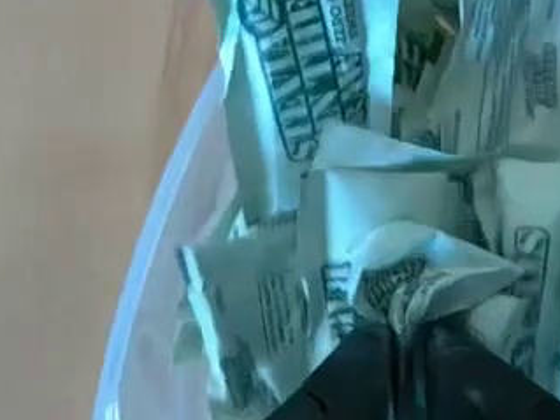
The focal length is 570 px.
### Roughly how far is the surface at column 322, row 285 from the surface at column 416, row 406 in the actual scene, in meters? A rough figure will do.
0.03 m.

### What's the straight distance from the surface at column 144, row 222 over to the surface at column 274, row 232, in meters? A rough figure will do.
0.05 m.

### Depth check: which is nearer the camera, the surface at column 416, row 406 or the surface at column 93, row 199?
The surface at column 416, row 406.

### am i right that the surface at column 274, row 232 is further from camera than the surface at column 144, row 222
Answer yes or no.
No.

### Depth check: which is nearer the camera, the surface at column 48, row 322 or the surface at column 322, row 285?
The surface at column 322, row 285.

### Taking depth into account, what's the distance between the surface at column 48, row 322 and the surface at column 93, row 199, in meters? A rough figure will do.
0.03 m.

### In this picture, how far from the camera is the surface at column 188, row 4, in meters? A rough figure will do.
0.16 m.

